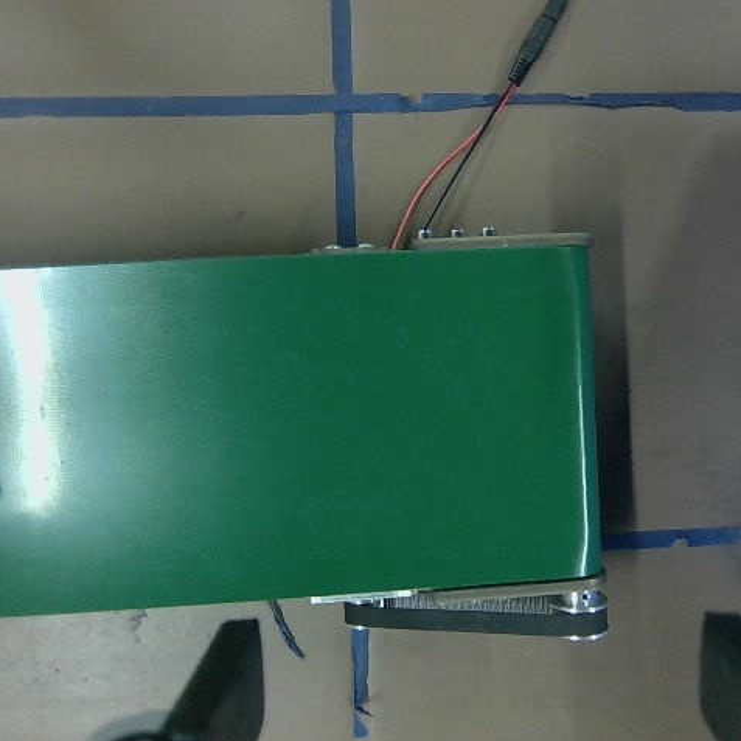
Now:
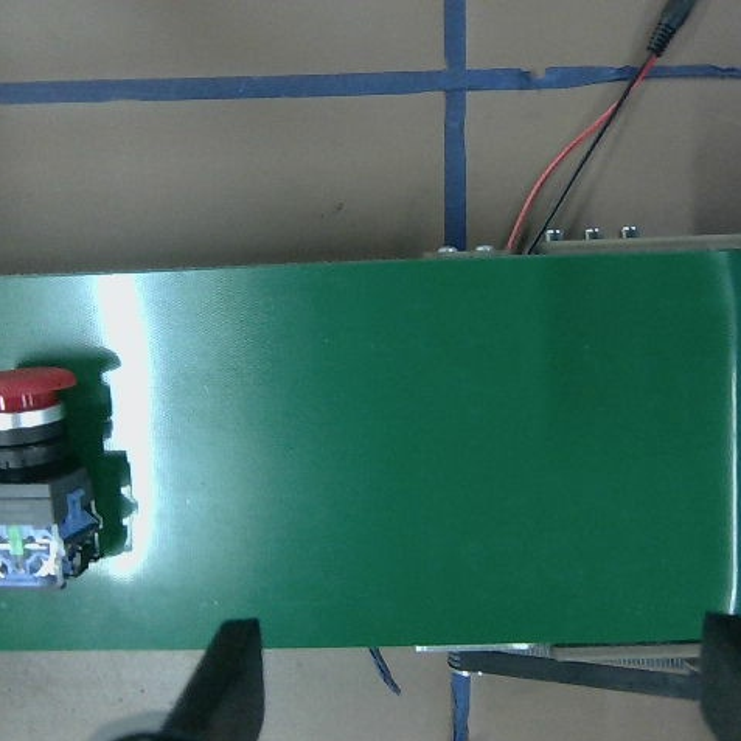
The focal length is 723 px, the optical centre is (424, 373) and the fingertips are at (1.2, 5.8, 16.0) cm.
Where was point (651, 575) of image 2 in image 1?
[515, 529]
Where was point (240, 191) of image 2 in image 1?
[144, 199]
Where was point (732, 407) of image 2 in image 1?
[578, 383]
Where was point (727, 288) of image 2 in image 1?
[571, 278]
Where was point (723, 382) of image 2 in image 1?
[569, 361]
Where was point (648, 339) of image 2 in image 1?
[506, 323]
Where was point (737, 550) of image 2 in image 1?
[587, 508]
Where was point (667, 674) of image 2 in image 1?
[533, 614]
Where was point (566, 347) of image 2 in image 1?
[436, 330]
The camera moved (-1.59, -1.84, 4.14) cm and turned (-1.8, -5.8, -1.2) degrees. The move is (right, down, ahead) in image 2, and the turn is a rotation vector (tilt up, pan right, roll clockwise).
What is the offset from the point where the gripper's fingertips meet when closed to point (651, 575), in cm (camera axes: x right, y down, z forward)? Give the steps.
Same point in image 1: (515, 529)
Lens distortion: small
With the camera's turn undone = (515, 529) rotated by (1.8, 5.8, 1.2) degrees = (587, 511)
Disparity in x = 587 - 651 = -64 px
Pixels from centre = 587 - 424 = 163 px
Depth = (focal length * move right - pixels from centre * move ahead) / disparity = (723 * (-1.59) - 163 * 4.14) / (-64) = (-1149.57 - 674.82) / (-64) = -1824.39 / (-64) = 28.5 cm
Right of the camera = (x - centre x) * depth / focal length = (651 - 424) * 28.5 / 723 = 8.9 cm
Down from the camera = (y - centre y) * depth / focal length = (575 - 373) * 28.5 / 723 = 8.0 cm
From the fingertips = (right, down, depth) - fingertips = (8.9, 8.0, 28.5) - (1.2, 5.8, 16.0) = (7.7, 2.2, 12.5) cm
Between the fingers? no
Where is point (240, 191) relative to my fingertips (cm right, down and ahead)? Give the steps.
Same point in image 1: (144, 199)
Lens distortion: small, but there's too little parallax to triangulate reliably
Depth by eye ≈ 34.3 cm
Right of the camera = (x - centre x) * depth / focal length = (240 - 424) * 34.3 / 723 = -8.7 cm
Down from the camera = (y - centre y) * depth / focal length = (191 - 373) * 34.3 / 723 = -8.6 cm
From the fingertips = (right, down, depth) - fingertips = (-8.7, -8.6, 34.3) - (1.2, 5.8, 16.0) = (-9.9, -14.4, 18.3) cm
Between the fingers? no
